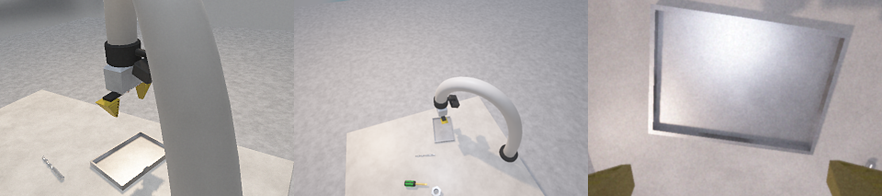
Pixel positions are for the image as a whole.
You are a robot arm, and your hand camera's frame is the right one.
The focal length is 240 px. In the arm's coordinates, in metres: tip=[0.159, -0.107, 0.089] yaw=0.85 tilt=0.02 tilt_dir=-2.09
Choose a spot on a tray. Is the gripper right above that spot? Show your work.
Tray: at (740, 79)
Where the gripper would land: (731, 92)
Error right in the picture: about 0.009 m
Error up in the picture: about 0.011 m
Picture right, in the arm's axes = (cos(yaw), sin(yaw)) = (cos(0.85), sin(0.85)) = (0.660, 0.751)
Picture up, in the arm's axes = (-sin(yaw), cos(yaw)) = (-0.751, 0.660)
Move = error right * picture right + error up * picture up = 0.009 * (0.660, 0.751) + 0.011 * (-0.751, 0.660) = (-0.002, 0.014) m
Goal = tip + move = (0.159, -0.107) + (-0.002, 0.014) = (0.157, -0.093) m
Distance to move = sqrt((-0.002)^2 + 0.014^2) = 0.014 m
Lined up (within 0.02 m)? 0.014 < 0.02, so yes
